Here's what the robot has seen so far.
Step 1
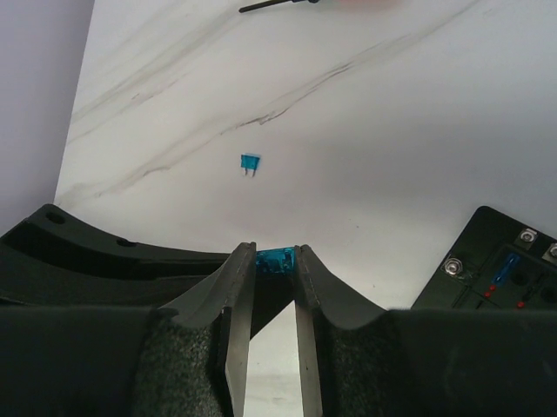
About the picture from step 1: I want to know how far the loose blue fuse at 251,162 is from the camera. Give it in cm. 31.7 cm
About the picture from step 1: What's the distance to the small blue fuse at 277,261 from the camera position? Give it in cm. 14.5 cm
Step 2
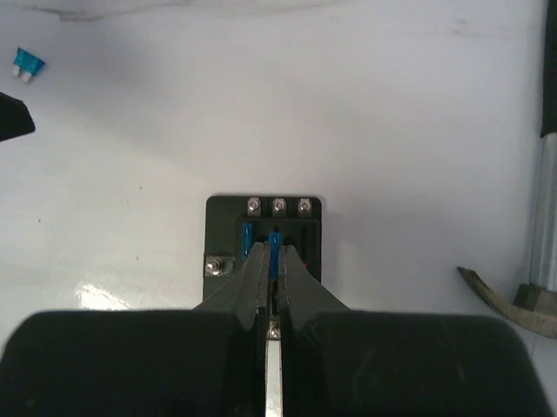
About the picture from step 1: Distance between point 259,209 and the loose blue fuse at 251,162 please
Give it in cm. 4.6 cm
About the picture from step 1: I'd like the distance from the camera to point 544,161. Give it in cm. 19.8 cm
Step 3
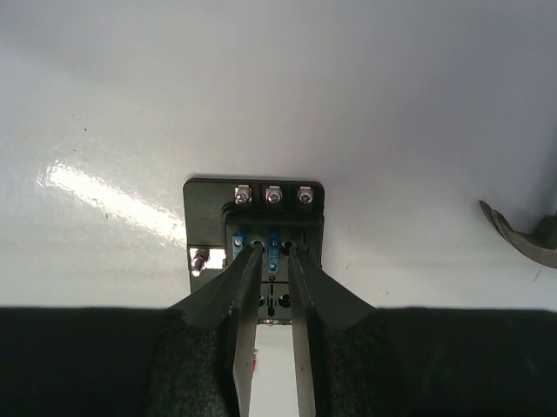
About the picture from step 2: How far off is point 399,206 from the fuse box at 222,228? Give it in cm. 10.8 cm
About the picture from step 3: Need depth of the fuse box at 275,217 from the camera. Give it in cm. 16.1 cm
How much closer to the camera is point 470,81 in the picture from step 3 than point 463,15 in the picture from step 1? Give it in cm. 7.4 cm
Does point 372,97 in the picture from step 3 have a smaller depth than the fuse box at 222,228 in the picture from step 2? yes
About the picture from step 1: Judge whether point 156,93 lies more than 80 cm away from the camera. no
